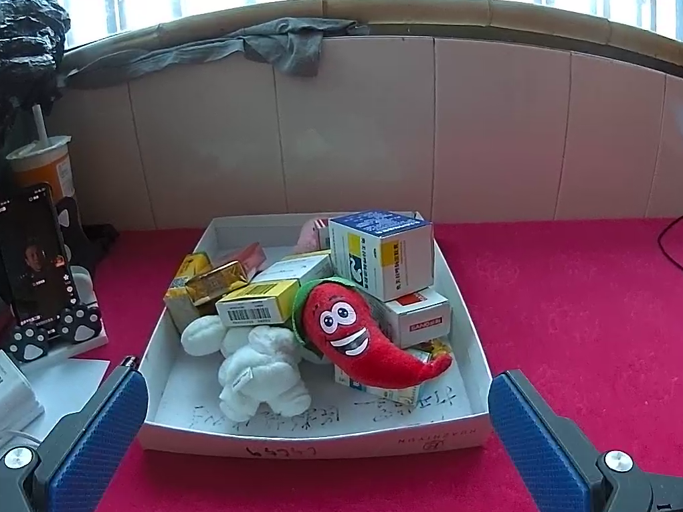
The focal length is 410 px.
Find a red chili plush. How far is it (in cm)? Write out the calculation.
Location: (335, 318)
Edge pixels: (302, 298), (422, 381)
Size in pixels = √((422 − 302)² + (381 − 298)²) = 146 px
True size ≈ 9.9 cm
Distance = focal length × true size / size in pixels = 410 × 9.9 / 146 = 27.8 cm
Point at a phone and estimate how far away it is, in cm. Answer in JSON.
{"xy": [30, 245], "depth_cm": 34.0}
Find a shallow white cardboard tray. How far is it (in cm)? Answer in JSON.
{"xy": [346, 423], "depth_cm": 28.2}
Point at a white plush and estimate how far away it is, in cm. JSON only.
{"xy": [261, 372], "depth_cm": 26.6}
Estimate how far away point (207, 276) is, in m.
0.329
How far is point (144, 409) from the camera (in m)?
0.104
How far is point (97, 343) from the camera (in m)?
0.358
